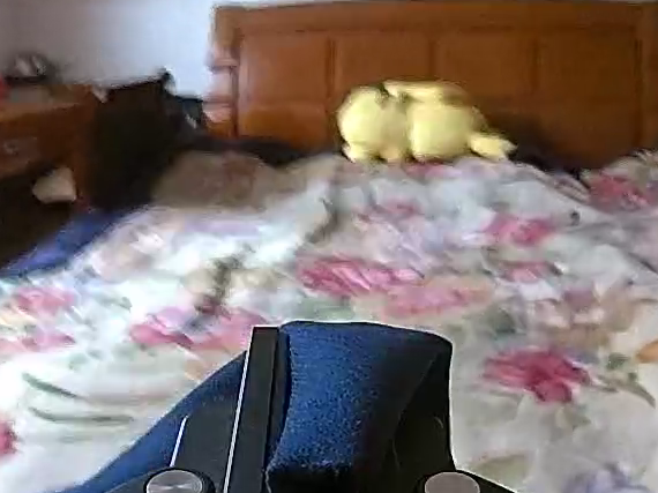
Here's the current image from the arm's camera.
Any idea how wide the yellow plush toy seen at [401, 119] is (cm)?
Approximately 19 centimeters.
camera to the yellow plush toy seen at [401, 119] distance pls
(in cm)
The yellow plush toy seen at [401, 119] sits about 175 centimeters away.
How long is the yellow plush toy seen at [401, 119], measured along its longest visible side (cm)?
36 centimeters.
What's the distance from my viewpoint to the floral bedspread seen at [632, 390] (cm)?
Its depth is about 69 centimeters.
